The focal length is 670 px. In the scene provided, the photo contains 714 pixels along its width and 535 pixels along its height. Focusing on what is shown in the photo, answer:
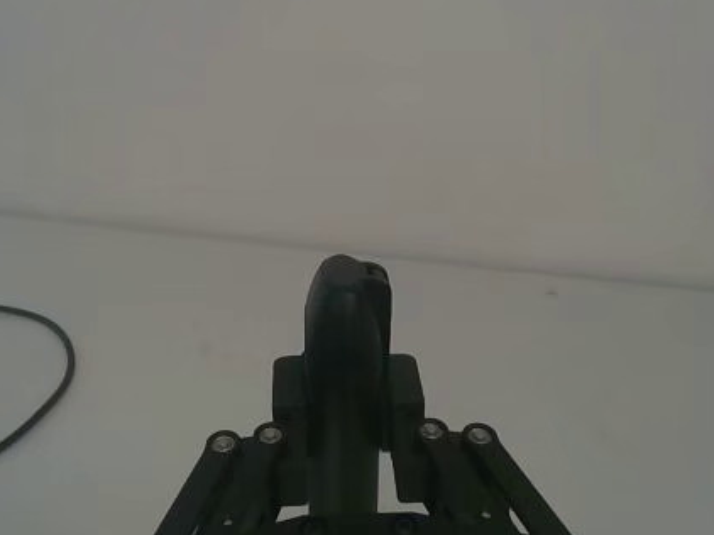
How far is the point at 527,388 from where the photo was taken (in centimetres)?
46.3

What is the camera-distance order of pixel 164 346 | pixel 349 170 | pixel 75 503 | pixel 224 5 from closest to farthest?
pixel 75 503, pixel 164 346, pixel 224 5, pixel 349 170

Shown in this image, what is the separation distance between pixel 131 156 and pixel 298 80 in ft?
0.59

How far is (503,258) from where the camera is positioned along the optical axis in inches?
26.08

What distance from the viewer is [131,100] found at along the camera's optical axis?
0.59 metres

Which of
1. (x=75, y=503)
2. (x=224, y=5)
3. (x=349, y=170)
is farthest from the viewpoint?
(x=349, y=170)

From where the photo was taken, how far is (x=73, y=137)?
61.2 cm

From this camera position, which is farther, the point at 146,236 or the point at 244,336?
the point at 146,236

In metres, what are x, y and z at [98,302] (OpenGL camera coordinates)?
(-0.193, -0.026, -0.488)

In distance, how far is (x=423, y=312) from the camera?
54.3cm

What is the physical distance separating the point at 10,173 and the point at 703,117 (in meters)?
0.65

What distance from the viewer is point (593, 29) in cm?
55.2

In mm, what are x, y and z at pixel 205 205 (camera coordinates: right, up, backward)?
(-149, 61, -645)

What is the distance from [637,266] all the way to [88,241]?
1.703 feet

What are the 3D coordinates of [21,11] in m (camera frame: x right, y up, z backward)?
(-0.293, 0.224, -0.553)

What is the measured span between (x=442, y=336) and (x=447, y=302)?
0.182ft

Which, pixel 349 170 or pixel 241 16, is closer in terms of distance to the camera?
pixel 241 16

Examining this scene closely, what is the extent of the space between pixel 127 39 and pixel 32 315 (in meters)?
0.26

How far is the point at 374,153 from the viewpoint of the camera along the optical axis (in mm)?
612

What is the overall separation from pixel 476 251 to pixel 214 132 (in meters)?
0.28

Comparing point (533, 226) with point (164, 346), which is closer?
point (164, 346)

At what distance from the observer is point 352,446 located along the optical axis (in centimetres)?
15.1

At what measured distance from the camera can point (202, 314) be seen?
489 mm
